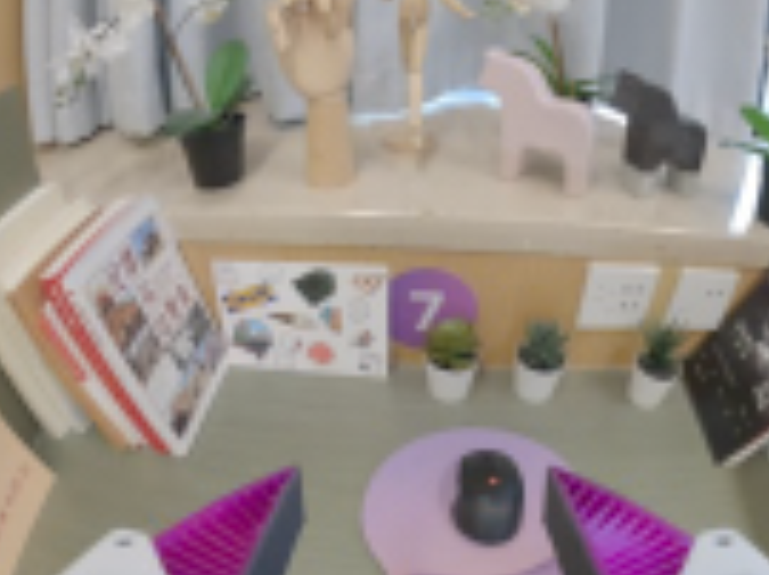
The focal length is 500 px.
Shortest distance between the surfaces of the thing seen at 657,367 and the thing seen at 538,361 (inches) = 3.3
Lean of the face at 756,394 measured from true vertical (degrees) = 25
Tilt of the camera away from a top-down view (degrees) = 54
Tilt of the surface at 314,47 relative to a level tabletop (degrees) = 79
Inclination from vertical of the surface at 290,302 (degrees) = 8
